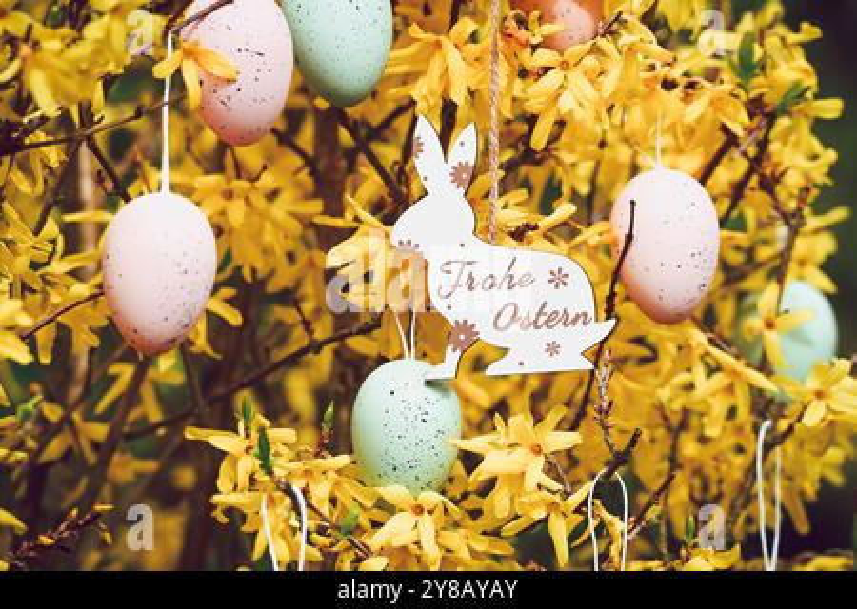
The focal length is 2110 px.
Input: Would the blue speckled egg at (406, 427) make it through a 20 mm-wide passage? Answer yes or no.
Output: No
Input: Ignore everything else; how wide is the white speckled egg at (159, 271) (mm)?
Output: 32 mm
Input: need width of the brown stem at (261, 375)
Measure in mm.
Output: 4 mm
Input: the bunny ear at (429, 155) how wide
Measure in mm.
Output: 9 mm
